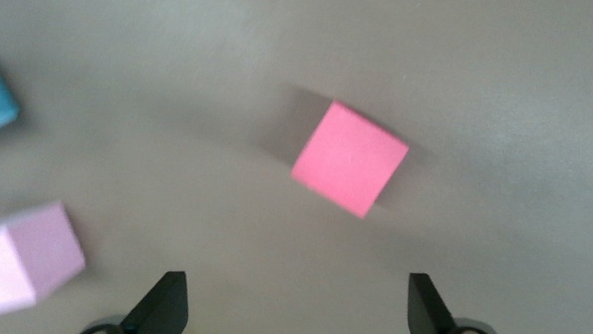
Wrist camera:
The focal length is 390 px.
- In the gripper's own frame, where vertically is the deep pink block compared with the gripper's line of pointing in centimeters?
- 4.8 centimeters up in the wrist view.
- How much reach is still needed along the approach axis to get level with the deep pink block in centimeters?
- It's 10.2 centimeters.
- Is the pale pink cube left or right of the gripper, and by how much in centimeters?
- From here, 21.4 centimeters to the left.
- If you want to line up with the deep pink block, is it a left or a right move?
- Right.
